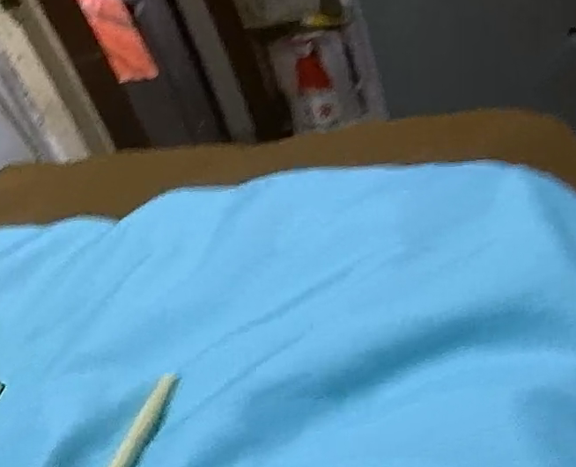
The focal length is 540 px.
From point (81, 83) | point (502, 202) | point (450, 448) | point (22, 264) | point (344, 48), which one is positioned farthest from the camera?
point (344, 48)

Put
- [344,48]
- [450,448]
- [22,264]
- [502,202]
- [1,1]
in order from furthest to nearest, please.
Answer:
1. [344,48]
2. [1,1]
3. [22,264]
4. [502,202]
5. [450,448]

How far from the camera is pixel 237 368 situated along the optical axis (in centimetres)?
15.5

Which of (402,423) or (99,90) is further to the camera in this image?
(99,90)

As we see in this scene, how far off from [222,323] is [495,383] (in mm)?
85

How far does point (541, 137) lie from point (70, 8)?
0.622m

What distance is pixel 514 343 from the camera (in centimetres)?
14.0

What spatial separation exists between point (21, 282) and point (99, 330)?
5.9 cm

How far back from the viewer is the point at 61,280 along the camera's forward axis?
204 millimetres

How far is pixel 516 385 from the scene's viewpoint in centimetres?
13.2

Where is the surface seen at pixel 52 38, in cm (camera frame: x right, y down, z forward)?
(-26.7, -25.8, 60.2)

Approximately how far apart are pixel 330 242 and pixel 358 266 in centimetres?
1.4

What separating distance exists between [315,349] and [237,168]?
0.377ft

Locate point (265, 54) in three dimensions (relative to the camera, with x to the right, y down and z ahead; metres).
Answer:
(-0.045, -0.624, 1.824)

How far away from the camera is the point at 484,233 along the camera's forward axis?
0.528ft

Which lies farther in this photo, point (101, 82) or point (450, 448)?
point (101, 82)

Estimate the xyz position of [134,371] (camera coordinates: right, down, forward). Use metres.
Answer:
(-0.048, 0.043, 0.162)

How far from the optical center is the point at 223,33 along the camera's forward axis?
5.614 feet

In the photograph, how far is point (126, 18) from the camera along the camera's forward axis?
1.206 meters

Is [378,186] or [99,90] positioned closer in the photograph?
[378,186]

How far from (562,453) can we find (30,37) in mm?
647

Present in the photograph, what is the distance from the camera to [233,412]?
0.473 feet

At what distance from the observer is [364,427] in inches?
5.33
